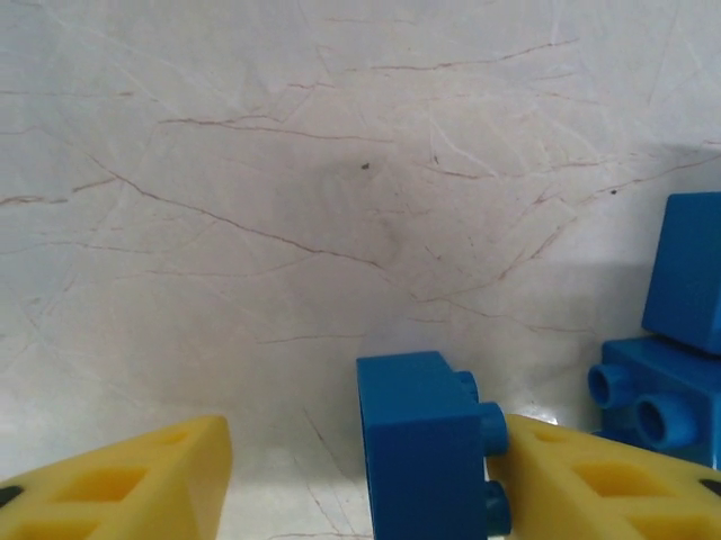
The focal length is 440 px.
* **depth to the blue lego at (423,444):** 0.068 meters
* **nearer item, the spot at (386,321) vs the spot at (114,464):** the spot at (114,464)
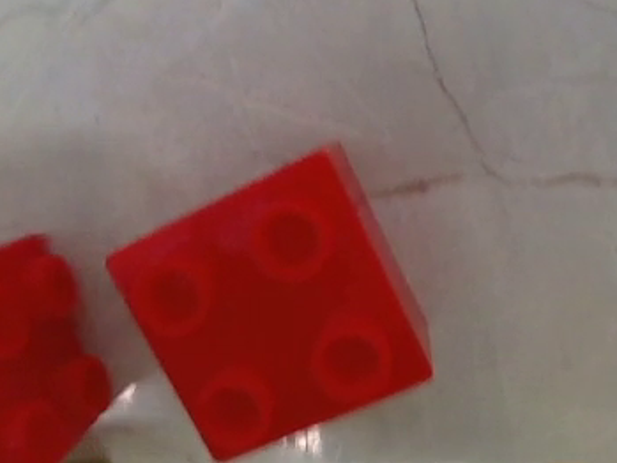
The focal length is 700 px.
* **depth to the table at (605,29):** 0.092 meters
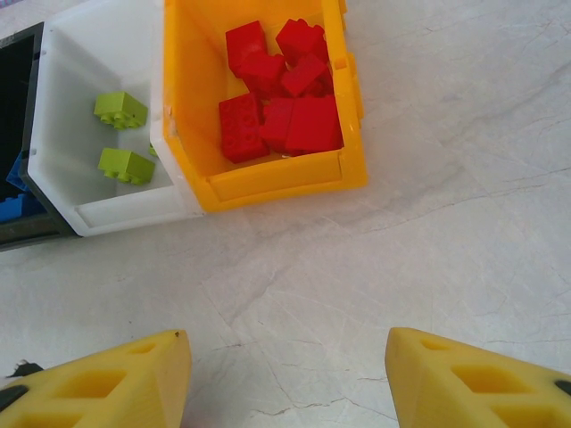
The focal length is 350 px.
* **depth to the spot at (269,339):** 0.254 meters
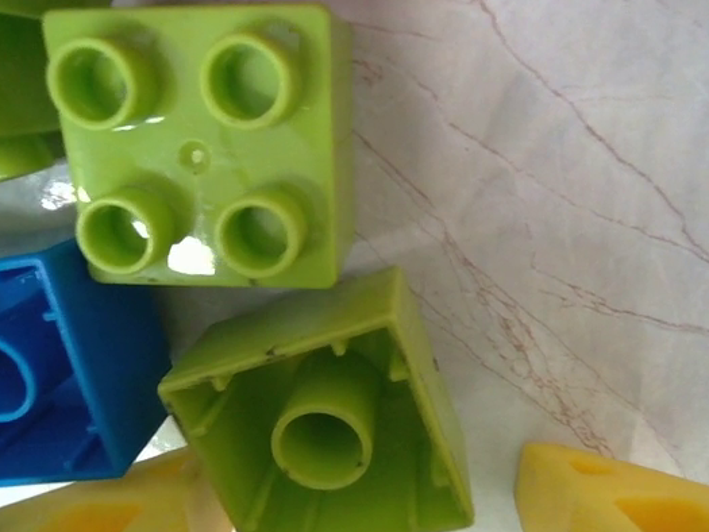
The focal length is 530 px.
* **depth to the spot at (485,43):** 0.070 meters
